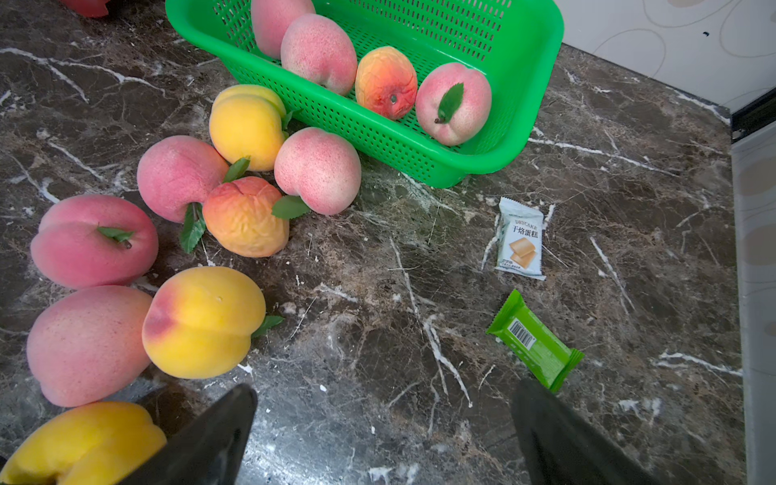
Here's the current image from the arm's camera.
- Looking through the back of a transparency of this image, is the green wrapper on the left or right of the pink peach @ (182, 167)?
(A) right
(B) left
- (B) left
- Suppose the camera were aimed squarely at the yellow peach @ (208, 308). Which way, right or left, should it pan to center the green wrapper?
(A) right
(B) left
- (A) right
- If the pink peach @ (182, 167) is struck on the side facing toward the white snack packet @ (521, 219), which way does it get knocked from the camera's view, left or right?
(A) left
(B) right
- (A) left
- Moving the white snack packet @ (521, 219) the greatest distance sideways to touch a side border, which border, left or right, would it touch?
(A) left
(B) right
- (A) left
